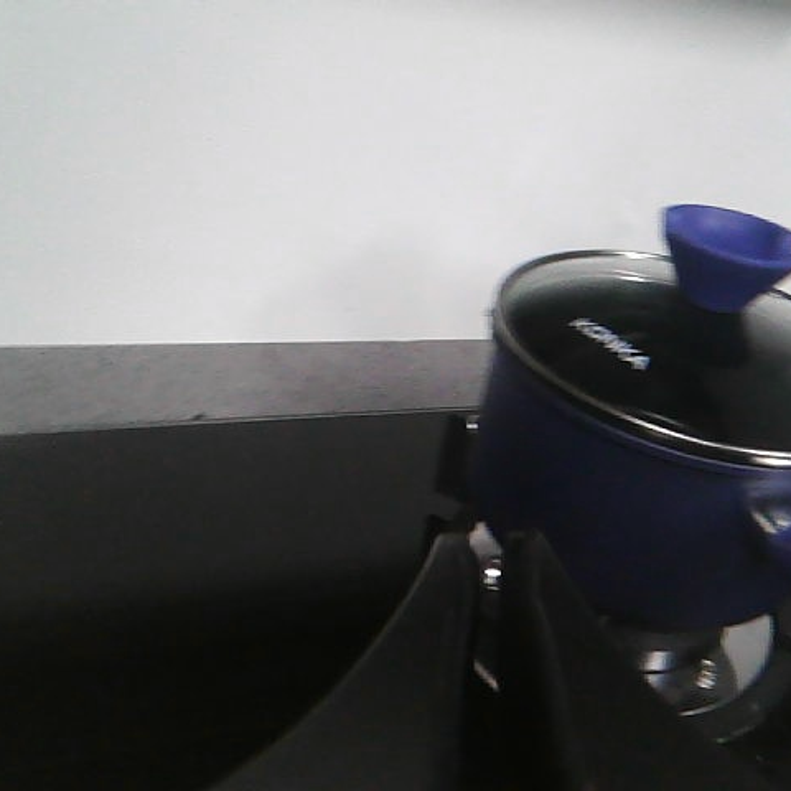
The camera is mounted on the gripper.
finger-to-lid located at (567, 320) gap (mm)	204
left/right shift for the pot located at (684, 421) (mm; count left as positive)	-64
the pot located at (684, 421) forward distance from tips along the approach axis (mm)	142
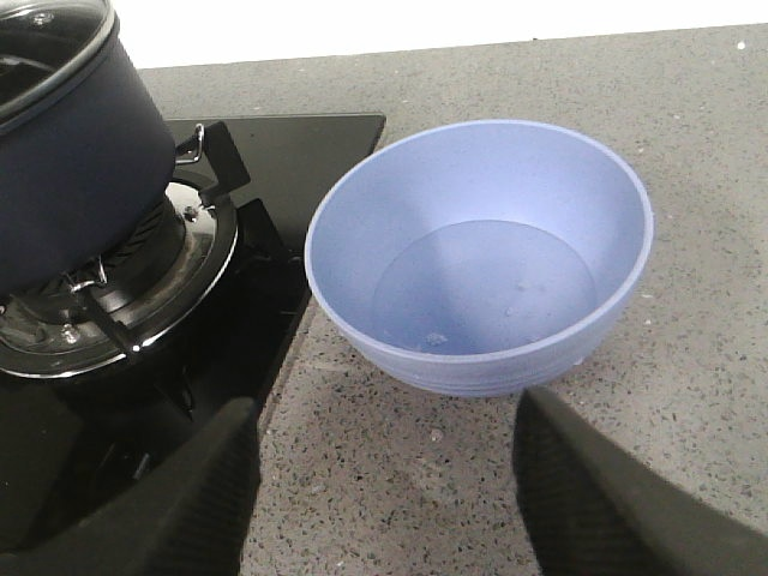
finger-to-bowl located at (475, 257) gap (mm)	215
left/right shift for the pot located at (87, 141) (mm; count left as positive)	139
the pot located at (87, 141) forward distance from tips along the approach axis (mm)	184
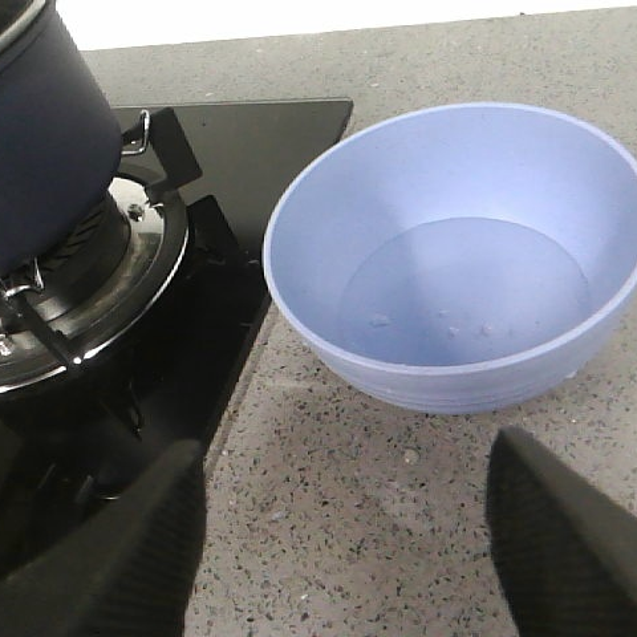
finger-to-pot located at (20, 140) gap (mm)	231
left/right shift for the bowl located at (457, 255) (mm; count left as positive)	-56
the bowl located at (457, 255) forward distance from tips along the approach axis (mm)	208
